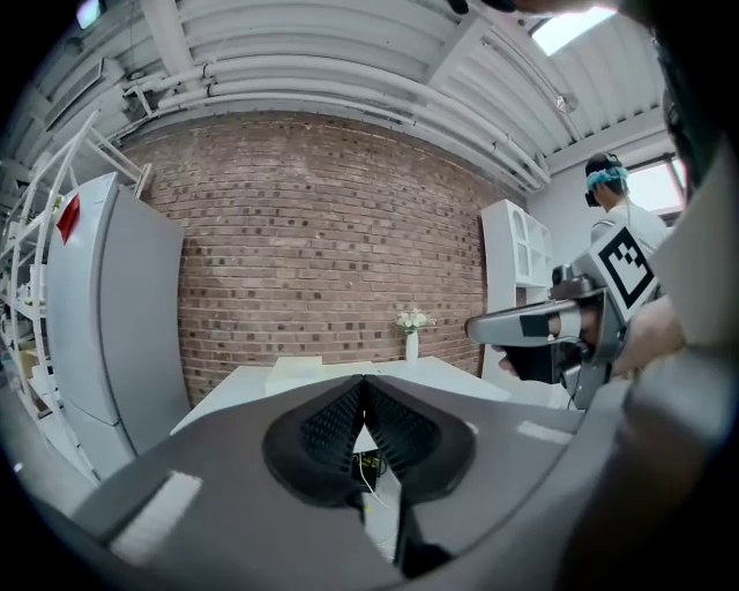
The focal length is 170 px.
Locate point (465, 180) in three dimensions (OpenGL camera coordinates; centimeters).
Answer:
(97.7, 111.2, -140.5)

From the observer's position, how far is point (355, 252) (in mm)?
1041

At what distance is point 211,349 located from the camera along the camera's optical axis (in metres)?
0.773

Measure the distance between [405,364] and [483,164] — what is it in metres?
2.200

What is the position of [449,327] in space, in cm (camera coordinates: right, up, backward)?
(63.8, -26.3, -125.1)

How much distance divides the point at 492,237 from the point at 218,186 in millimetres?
2059

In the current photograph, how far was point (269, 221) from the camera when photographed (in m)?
0.892

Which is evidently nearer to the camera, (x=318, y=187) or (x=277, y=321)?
(x=277, y=321)

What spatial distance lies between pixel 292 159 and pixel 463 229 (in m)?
1.421

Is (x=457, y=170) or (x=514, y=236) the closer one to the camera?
(x=514, y=236)

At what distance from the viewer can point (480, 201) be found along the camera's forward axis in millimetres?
1454

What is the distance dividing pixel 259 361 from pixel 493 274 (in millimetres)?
1803

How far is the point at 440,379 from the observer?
0.787 metres

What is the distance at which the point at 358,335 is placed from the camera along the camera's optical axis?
1.033 metres

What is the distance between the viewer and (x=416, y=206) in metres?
1.194

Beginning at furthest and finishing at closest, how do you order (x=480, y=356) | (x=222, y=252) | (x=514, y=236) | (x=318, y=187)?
(x=480, y=356), (x=514, y=236), (x=318, y=187), (x=222, y=252)

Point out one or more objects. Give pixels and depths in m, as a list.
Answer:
- box [303, 367]: 0.896 m

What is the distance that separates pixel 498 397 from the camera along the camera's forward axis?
543 millimetres
